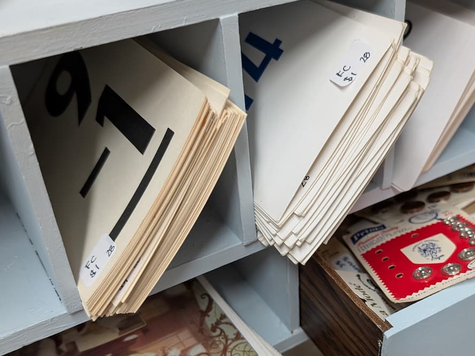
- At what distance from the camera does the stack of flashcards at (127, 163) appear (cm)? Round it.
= 37
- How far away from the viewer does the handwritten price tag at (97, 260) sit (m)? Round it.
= 0.36
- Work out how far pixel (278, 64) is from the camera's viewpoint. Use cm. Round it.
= 41
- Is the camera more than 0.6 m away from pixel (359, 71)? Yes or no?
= No
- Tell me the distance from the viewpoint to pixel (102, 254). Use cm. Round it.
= 36
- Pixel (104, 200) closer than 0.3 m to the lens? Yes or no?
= No
